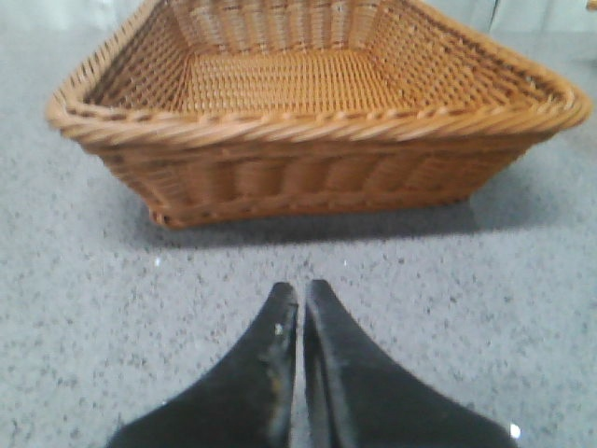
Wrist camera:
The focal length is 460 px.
Question: Does the surface at (209, 233) lie beyond 100 millimeters of the camera? Format: JSON
Answer: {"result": true}

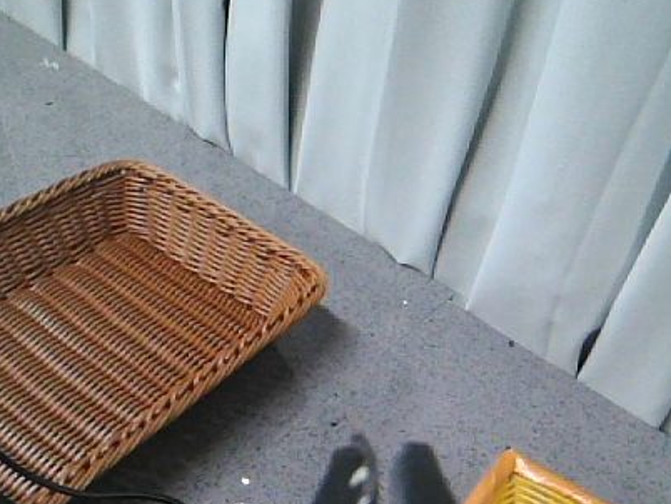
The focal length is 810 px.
Question: Does the surface at (625, 189) lie beyond 1400 millimeters of the camera? Format: JSON
Answer: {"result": false}

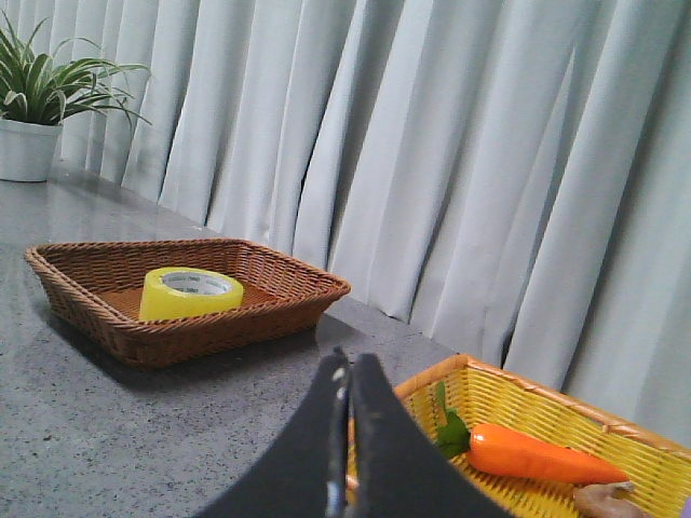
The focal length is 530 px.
Question: Does the surface at (417, 453) lie beyond 30 millimeters of the camera? Format: JSON
Answer: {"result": true}

